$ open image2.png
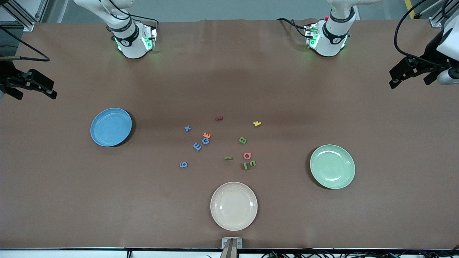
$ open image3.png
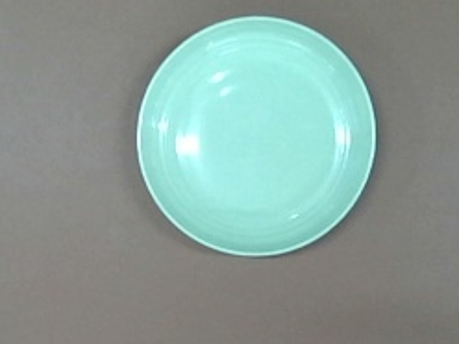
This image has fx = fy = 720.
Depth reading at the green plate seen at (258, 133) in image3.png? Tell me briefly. It's roughly 62.0 cm from the lens.
